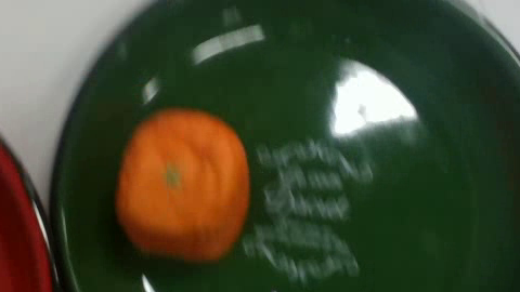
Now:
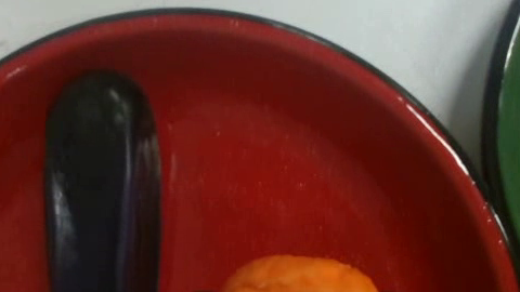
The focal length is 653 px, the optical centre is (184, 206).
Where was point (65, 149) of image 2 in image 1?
out of view
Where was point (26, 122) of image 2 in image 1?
out of view
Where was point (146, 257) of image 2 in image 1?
out of view
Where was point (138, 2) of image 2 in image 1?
out of view
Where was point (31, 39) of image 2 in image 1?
out of view
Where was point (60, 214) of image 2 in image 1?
out of view
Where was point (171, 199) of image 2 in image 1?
out of view
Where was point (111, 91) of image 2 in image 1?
out of view
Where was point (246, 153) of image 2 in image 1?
out of view
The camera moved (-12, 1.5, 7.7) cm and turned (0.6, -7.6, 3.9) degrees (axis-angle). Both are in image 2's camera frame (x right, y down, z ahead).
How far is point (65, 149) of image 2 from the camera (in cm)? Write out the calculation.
Same point in image 1: out of view, so can't triangulate
Depth by eye ≈ 23.8 cm
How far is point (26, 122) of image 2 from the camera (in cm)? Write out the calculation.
Same point in image 1: out of view, so can't triangulate
Depth by eye ≈ 26.4 cm
